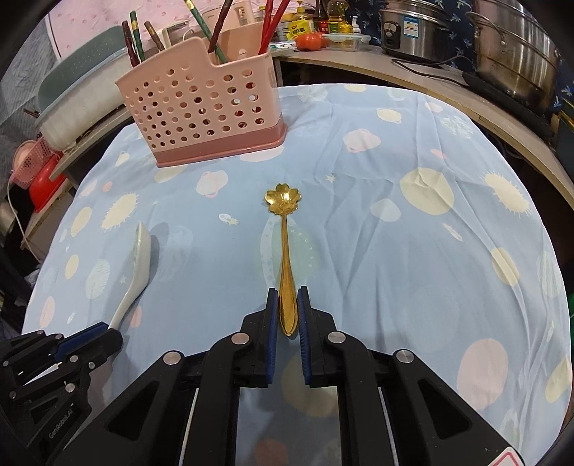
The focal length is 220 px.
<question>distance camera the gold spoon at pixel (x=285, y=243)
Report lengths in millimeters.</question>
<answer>156</answer>
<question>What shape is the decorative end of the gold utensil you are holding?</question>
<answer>It is shaped like a flower with rounded petals.</answer>
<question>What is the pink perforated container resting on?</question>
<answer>It is resting on the table with the light blue, polka-dotted covering.</answer>
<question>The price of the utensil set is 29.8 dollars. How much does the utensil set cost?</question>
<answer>29.8 dollars</answer>
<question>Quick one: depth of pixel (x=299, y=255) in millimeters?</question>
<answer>150</answer>
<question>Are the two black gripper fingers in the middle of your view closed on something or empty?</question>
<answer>Closed on a gold utensil</answer>
